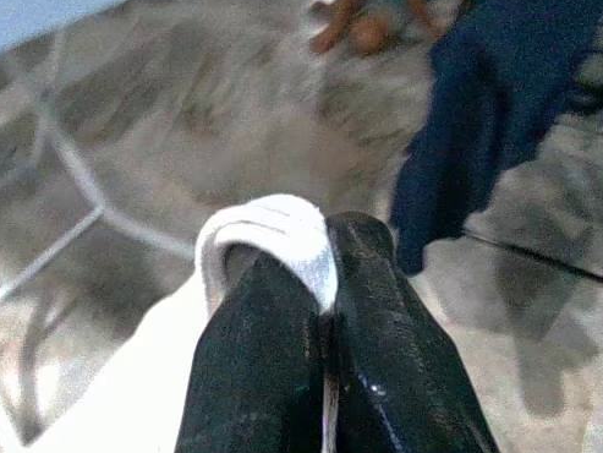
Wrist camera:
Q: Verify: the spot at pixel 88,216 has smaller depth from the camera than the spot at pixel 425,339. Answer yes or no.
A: No.
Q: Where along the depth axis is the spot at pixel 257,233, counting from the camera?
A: 8.1 cm.
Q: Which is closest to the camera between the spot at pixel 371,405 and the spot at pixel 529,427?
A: The spot at pixel 371,405.
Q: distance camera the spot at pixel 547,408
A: 89.7 cm.
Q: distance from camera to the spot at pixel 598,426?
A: 89.2 cm.
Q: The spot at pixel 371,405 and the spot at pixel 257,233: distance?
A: 3.3 cm.
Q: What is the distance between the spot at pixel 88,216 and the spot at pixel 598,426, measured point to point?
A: 102.9 cm.
